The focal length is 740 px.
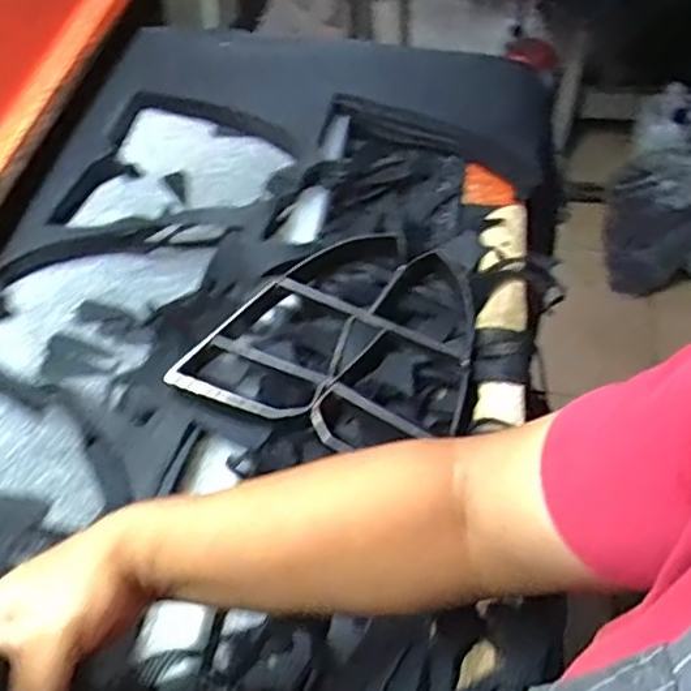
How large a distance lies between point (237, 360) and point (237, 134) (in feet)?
1.196

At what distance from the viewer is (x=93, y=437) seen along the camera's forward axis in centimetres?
58.9

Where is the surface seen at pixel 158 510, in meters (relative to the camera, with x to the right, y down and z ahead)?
(-0.103, 0.091, 0.409)

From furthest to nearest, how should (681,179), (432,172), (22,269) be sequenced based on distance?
(681,179)
(432,172)
(22,269)

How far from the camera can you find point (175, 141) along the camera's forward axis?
841 mm

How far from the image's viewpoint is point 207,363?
61.6 centimetres

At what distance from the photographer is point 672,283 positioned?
180.7cm

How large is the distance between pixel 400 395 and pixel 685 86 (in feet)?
5.141

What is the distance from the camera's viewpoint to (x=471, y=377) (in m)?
0.613

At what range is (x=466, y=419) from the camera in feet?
1.970

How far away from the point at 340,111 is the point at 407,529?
1.905 feet

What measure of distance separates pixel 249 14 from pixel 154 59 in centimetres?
46.6

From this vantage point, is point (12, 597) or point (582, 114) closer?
point (12, 597)

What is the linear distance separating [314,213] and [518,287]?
0.251 metres

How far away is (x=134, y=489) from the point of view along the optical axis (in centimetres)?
55.5

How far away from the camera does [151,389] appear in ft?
2.114

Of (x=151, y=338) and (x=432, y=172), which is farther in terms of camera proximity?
(x=432, y=172)

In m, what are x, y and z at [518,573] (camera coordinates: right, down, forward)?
(0.090, 0.118, 0.384)

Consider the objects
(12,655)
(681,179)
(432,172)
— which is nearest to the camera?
(12,655)

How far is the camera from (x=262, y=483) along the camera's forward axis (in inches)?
16.64

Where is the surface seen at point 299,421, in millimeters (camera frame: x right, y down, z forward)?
(-36, 60, 583)

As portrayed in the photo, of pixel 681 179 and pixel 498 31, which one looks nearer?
pixel 681 179

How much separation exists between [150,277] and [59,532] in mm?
266
